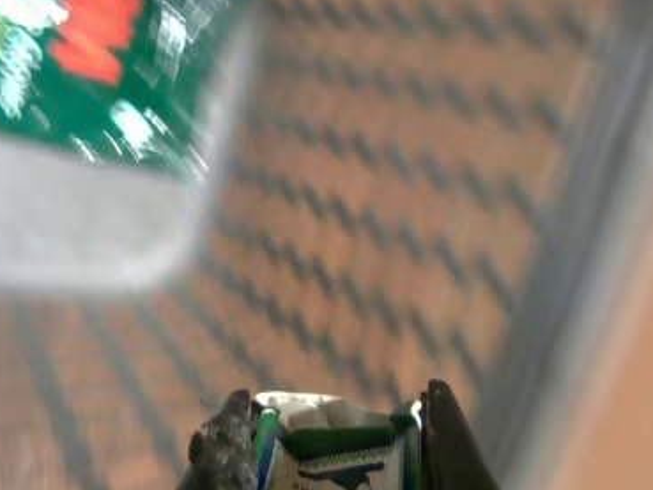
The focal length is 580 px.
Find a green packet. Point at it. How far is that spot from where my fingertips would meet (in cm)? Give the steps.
Where the fingertips would meet: at (339, 420), depth ≈ 9.5 cm
Green packet: at (360, 466), depth ≈ 7.0 cm
Ahead = object depth − fingertip depth = 7.0 − 9.5 = -2.5 cm
Right of the fingertips ≈ 0.3 cm
Down from the fingertips ≈ -0.3 cm
Straight-line distance = √(ahead² + right² + down²) = √((-2.5)² + 0.3² + (-0.3)²) = 2.5 cm
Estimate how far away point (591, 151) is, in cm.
21.2
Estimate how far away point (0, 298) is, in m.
0.293
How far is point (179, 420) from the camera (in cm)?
27.6
